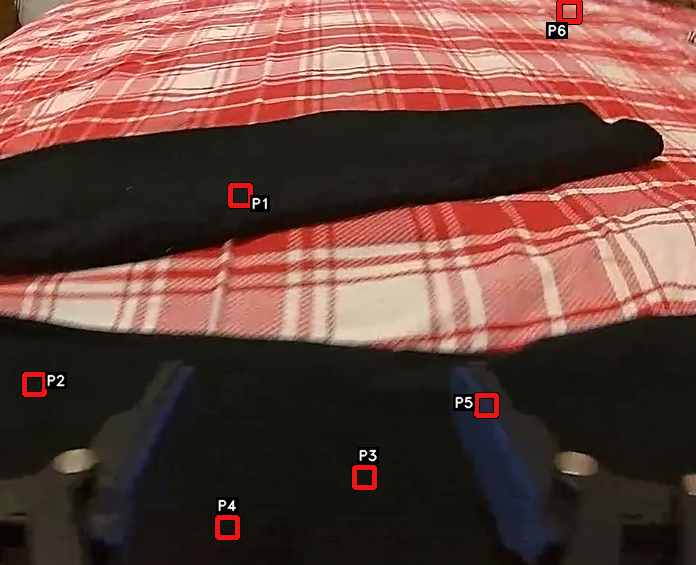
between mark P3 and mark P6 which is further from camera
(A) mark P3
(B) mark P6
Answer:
B
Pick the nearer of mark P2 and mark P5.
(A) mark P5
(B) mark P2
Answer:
A
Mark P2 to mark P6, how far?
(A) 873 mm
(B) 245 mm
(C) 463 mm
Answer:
A
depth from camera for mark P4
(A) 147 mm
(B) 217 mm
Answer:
A
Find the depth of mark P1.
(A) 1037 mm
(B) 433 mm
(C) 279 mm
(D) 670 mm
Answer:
C
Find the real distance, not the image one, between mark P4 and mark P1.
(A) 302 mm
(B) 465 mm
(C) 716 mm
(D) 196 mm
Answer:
D
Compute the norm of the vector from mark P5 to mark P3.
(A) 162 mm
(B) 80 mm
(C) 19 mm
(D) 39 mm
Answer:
B
